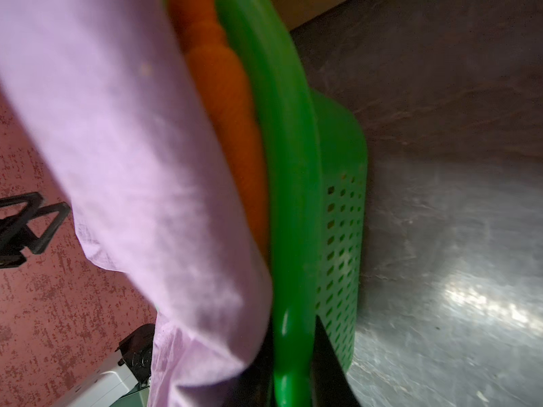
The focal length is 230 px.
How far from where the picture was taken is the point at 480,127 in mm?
112

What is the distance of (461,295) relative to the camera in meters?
0.135

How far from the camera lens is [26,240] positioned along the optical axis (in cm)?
36.0

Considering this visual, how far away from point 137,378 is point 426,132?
1.790 ft

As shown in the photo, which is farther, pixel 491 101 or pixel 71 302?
pixel 71 302

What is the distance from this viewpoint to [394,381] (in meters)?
0.186

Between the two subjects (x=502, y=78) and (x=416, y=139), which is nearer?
(x=502, y=78)

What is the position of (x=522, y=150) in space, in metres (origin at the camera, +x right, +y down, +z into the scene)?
(0.123, -0.024, 0.102)

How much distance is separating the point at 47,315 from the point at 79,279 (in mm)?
94

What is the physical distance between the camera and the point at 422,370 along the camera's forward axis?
16.5 cm

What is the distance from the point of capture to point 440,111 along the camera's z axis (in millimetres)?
125

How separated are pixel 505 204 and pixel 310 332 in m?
0.126

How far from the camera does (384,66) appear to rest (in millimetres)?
144

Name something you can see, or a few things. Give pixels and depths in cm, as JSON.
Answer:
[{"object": "counter", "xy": [502, 313], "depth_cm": 12.1}]

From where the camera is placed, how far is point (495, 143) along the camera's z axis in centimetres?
10.9

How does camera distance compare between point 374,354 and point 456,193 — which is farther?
point 374,354

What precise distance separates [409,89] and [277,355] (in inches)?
6.01

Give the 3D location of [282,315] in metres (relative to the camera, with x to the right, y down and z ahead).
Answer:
(0.003, 0.028, 0.062)
